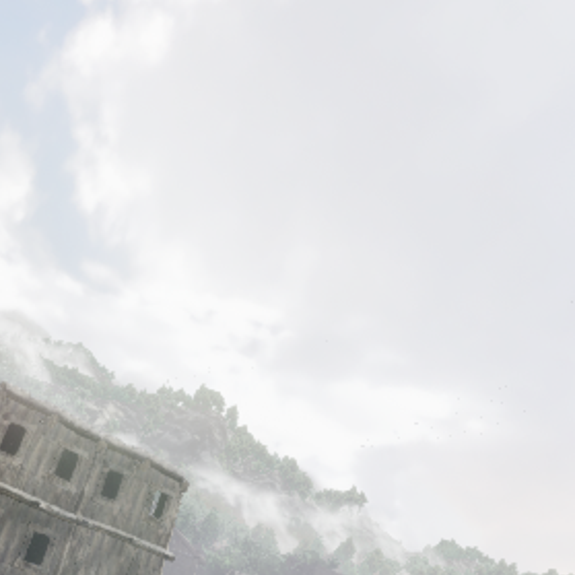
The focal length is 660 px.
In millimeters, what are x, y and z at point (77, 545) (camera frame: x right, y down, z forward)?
(-7175, 8750, 21472)

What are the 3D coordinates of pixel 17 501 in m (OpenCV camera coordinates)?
(-8.63, 6.89, 19.82)

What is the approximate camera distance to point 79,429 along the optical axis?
21950 mm

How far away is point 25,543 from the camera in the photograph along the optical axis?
19911 mm

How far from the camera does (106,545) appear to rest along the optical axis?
22428 millimetres

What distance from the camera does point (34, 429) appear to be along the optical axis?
20.5m

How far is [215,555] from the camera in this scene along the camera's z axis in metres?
65.6

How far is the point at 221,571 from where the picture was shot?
65697 millimetres

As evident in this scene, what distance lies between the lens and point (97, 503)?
22266 millimetres

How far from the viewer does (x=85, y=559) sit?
2164cm

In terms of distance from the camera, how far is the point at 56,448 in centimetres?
2122
